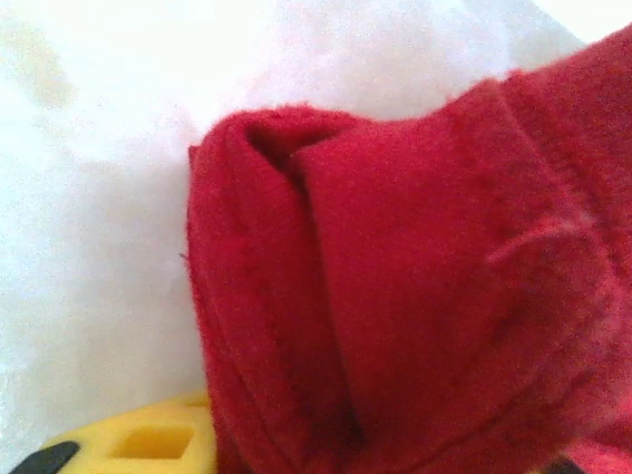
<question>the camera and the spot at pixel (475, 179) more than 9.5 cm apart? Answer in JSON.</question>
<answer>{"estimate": false}</answer>
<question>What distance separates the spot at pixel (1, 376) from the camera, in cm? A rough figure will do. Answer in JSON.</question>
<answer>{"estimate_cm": 7}</answer>
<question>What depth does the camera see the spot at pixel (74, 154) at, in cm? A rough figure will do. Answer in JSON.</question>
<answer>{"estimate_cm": 7}</answer>
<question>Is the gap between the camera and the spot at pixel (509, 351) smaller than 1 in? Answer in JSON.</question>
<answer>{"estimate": false}</answer>
